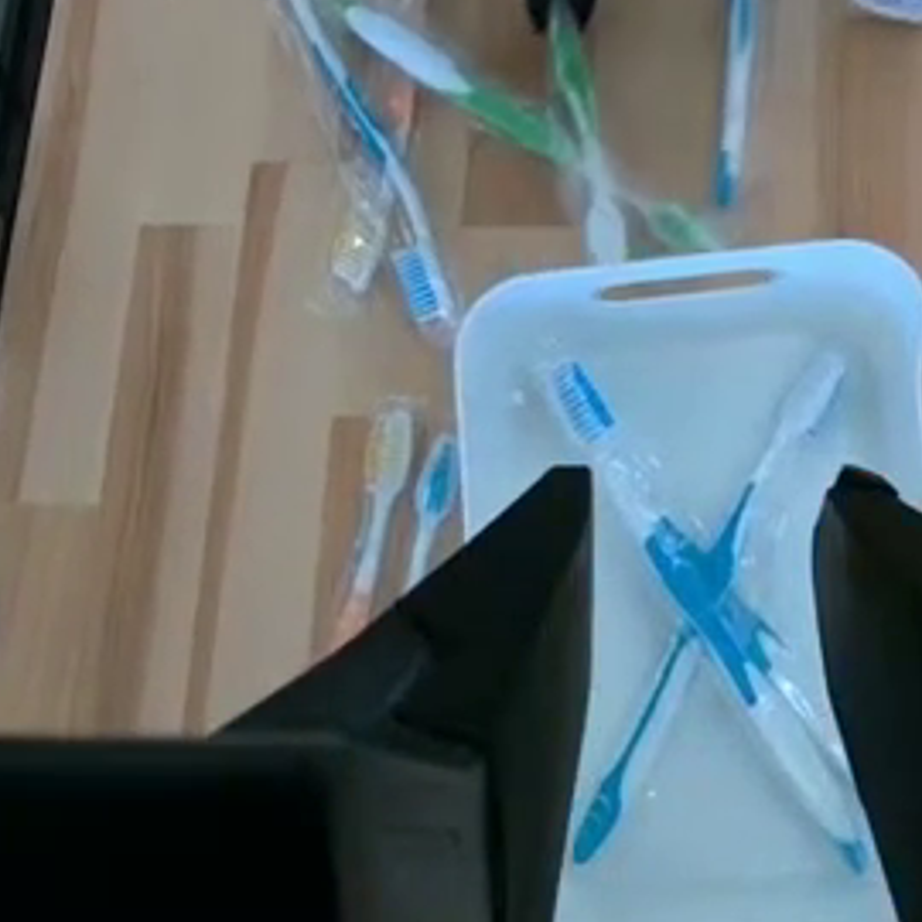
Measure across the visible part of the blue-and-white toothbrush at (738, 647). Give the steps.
Real span ≈ 18.5 cm
Edges: (561, 362), (866, 852)
Span in the image = √((866 − 561)² + (852 − 362)²) = 577 px
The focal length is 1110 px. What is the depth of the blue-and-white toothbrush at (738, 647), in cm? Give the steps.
Depth = focal length × real span ÷ span in the image = 1110 × 18.5 ÷ 577 = 35.6 cm
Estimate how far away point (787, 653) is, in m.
0.37
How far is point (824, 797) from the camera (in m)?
0.35
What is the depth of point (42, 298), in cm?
43.5
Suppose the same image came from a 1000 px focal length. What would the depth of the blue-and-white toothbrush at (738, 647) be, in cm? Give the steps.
Depth = focal length × real span ÷ span in the image = 1000 × 18.5 ÷ 577 = 32.1 cm
